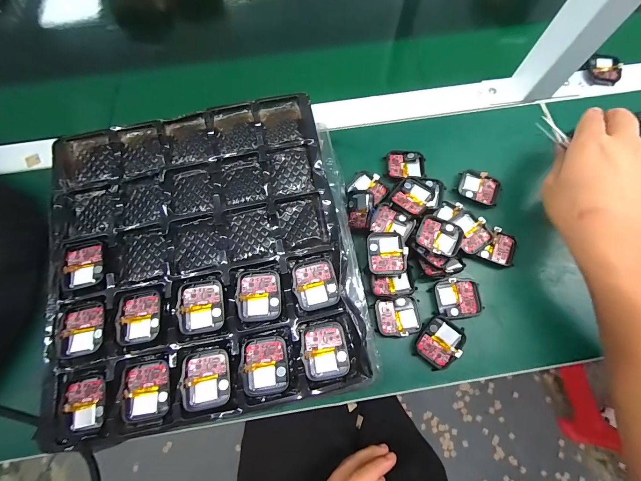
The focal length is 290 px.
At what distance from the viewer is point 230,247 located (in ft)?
0.858

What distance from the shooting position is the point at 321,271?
25.7 cm

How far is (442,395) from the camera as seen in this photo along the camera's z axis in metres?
0.880

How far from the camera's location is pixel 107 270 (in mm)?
249

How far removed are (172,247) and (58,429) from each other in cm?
15.9

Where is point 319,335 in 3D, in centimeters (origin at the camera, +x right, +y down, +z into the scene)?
(-0.1, 7.9, 24.0)

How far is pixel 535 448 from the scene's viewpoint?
0.848m

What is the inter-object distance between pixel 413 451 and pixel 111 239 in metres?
0.432

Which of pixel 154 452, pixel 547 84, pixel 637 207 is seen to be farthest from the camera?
pixel 154 452

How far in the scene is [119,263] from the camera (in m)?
0.255

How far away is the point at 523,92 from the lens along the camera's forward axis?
0.353 meters

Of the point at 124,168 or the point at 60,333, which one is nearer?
the point at 60,333

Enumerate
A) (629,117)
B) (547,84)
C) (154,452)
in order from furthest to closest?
(154,452) → (547,84) → (629,117)

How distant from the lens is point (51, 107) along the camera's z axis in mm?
522

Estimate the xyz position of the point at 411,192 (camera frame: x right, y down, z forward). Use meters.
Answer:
(0.096, -0.051, 0.304)

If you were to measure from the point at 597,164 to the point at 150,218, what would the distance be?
1.287 ft

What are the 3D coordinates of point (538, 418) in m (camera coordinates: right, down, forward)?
(0.656, 0.535, 0.869)

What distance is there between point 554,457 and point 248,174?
116.6cm

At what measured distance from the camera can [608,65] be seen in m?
0.369

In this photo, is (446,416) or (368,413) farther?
(446,416)

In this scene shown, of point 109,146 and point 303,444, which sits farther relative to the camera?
point 303,444

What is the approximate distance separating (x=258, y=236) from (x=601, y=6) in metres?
0.374

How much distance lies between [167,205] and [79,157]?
105mm
